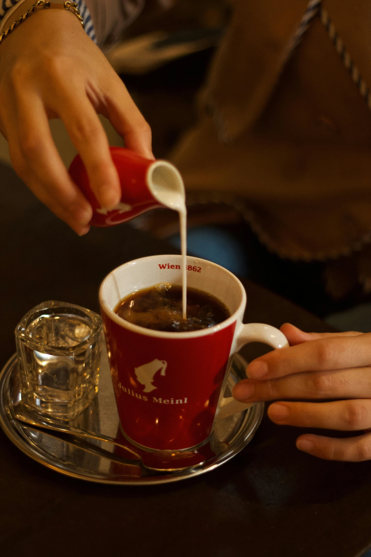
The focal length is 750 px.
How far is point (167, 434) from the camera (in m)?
0.47
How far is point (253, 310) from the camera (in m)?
0.60
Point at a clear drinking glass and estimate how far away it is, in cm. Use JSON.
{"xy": [58, 358], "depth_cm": 49.0}
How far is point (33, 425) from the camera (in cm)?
47.8
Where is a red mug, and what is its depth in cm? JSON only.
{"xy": [176, 360], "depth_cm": 43.7}
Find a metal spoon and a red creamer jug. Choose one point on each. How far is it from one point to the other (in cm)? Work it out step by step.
Metal spoon: pixel (131, 455), depth ≈ 46.7 cm
Red creamer jug: pixel (134, 187), depth ≈ 43.7 cm
Offset in the image plane ≈ 16.4 cm
Depth offset = 46.7 − 43.7 = 3.0 cm
Total distance = √(offset in the image plane² + depth offset²) = √(16.4² + 3.0²) = 16.7 cm
